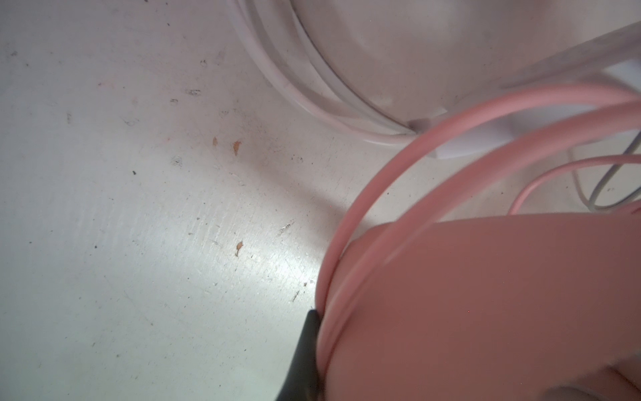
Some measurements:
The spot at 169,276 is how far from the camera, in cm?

Approx. 15.0 centimeters

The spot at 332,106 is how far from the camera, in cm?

Approx. 14.4 centimeters

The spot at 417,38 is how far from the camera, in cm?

Approx. 14.4 centimeters

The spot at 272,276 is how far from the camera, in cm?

Approx. 16.5 centimeters

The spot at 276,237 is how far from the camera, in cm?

Approx. 15.8 centimeters

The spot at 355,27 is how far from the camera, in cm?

Approx. 13.5 centimeters

